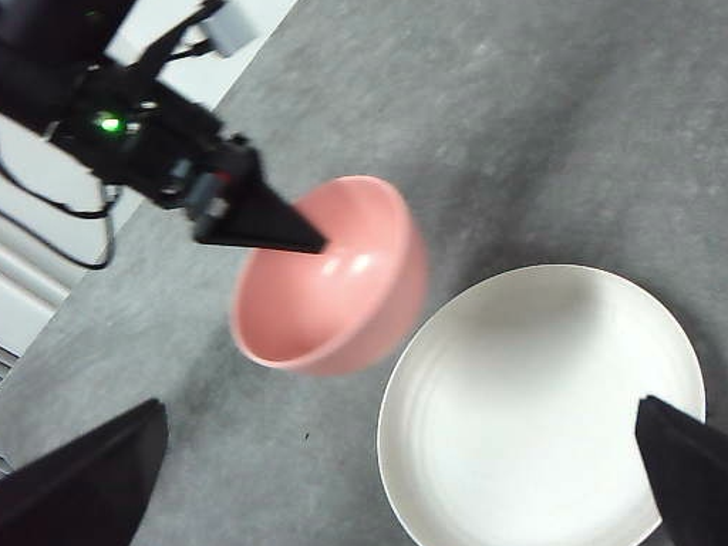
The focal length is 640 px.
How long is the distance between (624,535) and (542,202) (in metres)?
0.258

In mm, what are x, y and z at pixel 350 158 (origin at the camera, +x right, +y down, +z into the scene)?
(-14, -122, 679)

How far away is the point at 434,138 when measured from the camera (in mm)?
620

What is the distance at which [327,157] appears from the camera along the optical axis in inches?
27.78

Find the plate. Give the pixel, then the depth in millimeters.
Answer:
(546, 423), 386 millimeters

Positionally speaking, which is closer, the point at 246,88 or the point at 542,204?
the point at 542,204

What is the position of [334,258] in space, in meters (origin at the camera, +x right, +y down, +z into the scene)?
(-0.020, -0.011, 0.450)

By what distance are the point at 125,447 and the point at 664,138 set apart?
0.461 metres

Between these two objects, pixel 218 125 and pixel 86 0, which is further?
pixel 218 125

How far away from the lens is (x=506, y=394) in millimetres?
411

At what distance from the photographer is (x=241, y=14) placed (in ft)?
1.190

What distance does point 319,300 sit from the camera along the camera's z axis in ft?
1.479

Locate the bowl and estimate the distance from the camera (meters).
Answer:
(326,280), 0.453 meters

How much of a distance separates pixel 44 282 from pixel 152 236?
0.819 meters

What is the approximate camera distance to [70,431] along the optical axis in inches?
26.13

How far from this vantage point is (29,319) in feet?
4.939

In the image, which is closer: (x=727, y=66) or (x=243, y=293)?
(x=243, y=293)

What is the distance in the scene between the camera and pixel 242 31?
0.366 meters

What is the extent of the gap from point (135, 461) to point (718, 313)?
14.09 inches
